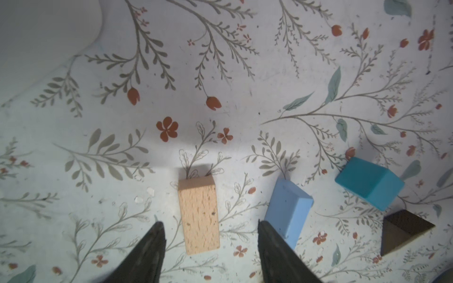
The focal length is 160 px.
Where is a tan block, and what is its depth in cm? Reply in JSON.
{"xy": [197, 195], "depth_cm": 12.3}
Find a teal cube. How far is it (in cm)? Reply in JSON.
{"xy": [367, 179], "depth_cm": 13.8}
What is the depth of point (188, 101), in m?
0.119
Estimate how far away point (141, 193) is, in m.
0.130
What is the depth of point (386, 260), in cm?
20.8
